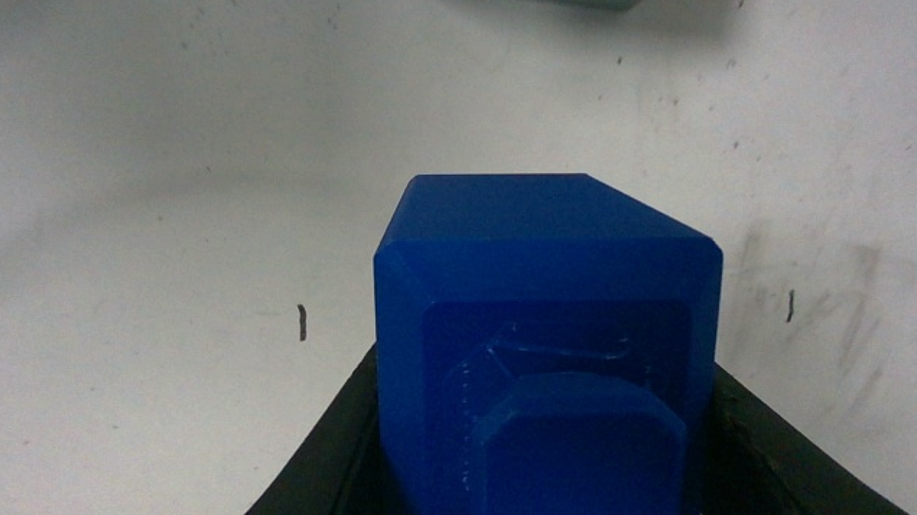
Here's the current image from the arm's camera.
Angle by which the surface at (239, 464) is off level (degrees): 0 degrees
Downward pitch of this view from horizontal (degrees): 79 degrees
